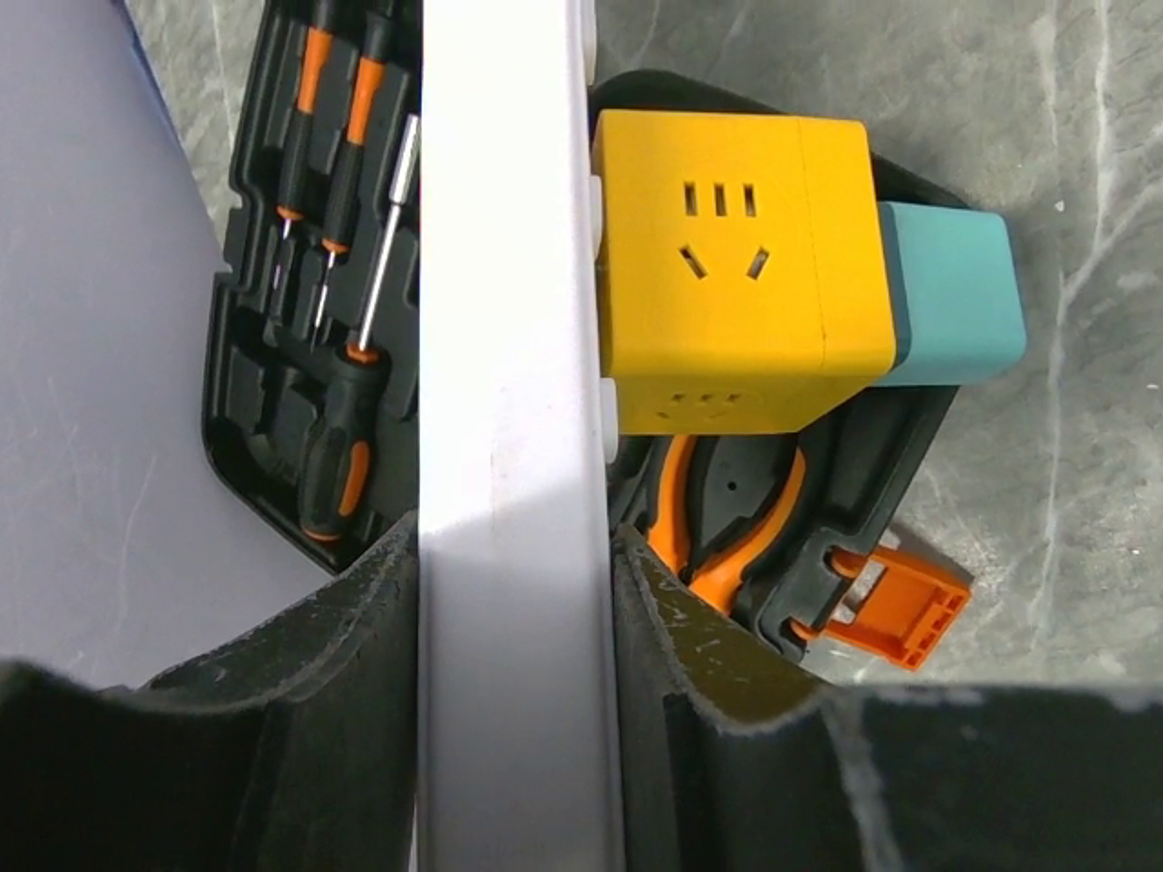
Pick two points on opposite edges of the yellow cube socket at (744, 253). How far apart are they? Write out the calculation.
Real size ≈ 7.6 cm
Edges: (738, 115), (752, 432)
Size in pixels = √((752 - 738)² + (432 - 115)²) = 317 px
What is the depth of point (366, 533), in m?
0.37
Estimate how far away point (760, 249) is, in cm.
16.0
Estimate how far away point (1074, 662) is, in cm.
24.9
